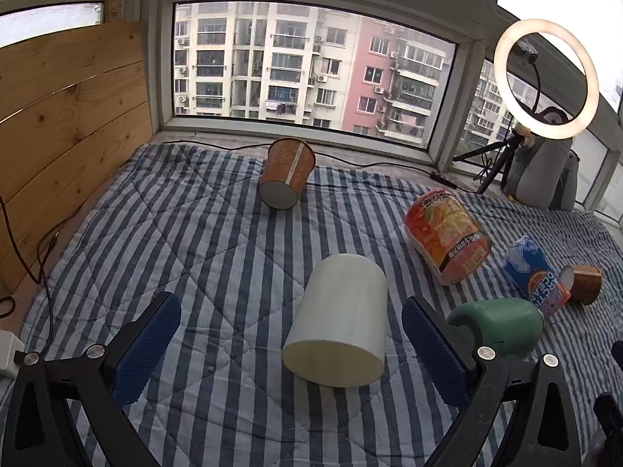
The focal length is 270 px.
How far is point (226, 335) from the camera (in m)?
0.212
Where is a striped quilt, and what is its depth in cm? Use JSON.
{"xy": [212, 249], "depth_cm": 28.9}
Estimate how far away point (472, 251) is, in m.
0.243
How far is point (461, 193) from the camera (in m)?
0.473
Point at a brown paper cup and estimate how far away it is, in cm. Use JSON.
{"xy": [286, 172], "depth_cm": 33.9}
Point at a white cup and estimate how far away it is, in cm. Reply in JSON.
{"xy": [340, 325], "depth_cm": 15.8}
